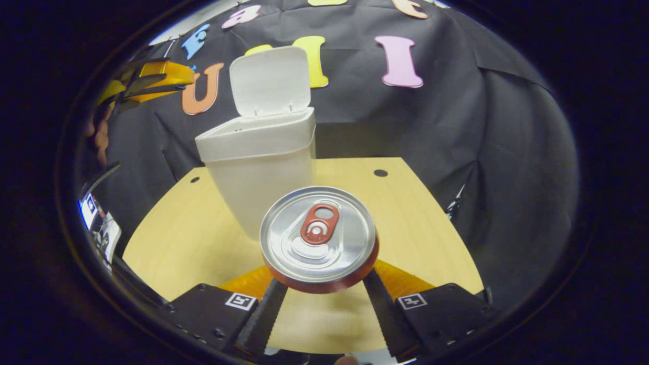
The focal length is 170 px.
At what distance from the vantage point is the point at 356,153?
2.388ft

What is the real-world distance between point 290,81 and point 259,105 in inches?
3.86

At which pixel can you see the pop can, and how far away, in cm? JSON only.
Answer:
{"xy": [320, 238], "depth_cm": 9.0}

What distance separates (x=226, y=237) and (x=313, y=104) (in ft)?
1.939

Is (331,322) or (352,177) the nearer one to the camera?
(331,322)

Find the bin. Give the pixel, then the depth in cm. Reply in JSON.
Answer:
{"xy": [258, 164], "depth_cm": 24.0}

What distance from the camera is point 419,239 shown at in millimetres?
335

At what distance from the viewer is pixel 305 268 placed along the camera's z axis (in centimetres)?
8.2

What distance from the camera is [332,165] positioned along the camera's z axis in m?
0.678

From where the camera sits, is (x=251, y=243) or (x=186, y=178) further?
(x=186, y=178)

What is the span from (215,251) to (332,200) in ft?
1.317

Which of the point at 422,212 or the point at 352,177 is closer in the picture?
the point at 422,212

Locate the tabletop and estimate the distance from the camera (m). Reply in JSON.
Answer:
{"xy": [421, 228], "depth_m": 0.364}

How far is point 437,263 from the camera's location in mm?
270

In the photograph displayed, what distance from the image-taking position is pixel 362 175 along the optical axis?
601mm

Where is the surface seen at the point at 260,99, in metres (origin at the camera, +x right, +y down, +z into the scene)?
(-0.149, -0.226, 0.344)

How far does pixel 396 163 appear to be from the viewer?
678 millimetres

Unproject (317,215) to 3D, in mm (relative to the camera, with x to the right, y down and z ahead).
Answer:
(-4, 22, 101)

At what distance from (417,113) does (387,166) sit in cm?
29.1

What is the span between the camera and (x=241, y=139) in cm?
21.4
